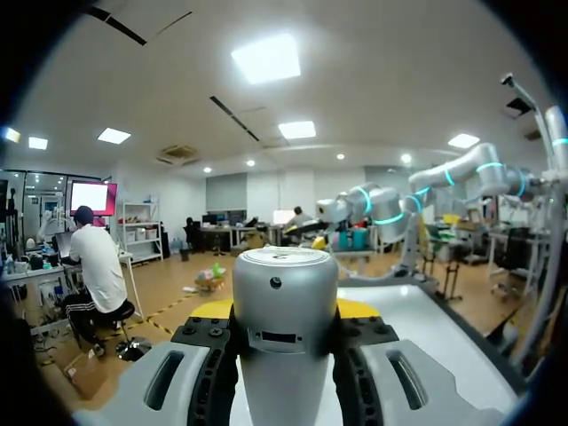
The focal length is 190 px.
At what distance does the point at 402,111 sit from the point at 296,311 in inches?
127.78

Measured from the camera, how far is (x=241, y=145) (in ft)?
12.393

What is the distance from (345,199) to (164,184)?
5.314 metres

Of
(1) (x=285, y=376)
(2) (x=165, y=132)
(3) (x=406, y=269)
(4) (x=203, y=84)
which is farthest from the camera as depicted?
(2) (x=165, y=132)

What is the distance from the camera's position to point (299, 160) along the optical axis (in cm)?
473.1

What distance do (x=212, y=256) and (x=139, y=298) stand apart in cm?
296.4

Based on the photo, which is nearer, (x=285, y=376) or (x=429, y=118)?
(x=285, y=376)

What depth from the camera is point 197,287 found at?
252.0 centimetres

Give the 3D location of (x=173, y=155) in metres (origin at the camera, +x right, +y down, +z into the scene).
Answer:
(-2.746, -1.525, 3.693)

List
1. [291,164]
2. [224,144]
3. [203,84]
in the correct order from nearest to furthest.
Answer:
1. [203,84]
2. [224,144]
3. [291,164]

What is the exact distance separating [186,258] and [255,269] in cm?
494.2

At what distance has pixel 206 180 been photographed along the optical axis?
564.5 centimetres

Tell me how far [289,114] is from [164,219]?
163.86 inches

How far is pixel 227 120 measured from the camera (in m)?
2.638

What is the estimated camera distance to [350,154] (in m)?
4.234

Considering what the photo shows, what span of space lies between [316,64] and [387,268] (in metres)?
3.433

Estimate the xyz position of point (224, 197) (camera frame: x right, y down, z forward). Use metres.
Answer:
(-1.948, -0.679, 5.503)

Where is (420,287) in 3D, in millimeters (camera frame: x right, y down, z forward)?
(529, 275, 586)

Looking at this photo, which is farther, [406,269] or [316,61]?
[406,269]

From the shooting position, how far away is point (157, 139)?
2748 mm

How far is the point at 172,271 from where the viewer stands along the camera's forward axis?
317.3 cm

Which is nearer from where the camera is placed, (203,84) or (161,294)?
(203,84)

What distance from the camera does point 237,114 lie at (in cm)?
248.6
